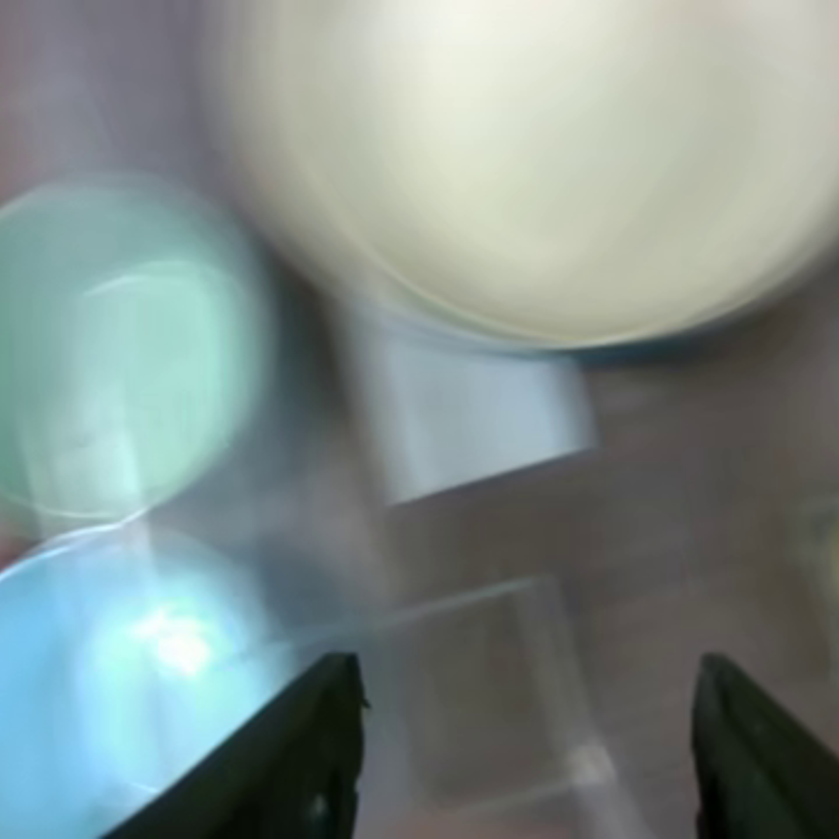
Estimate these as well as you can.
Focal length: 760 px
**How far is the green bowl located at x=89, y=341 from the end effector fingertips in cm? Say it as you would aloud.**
twenty-eight centimetres

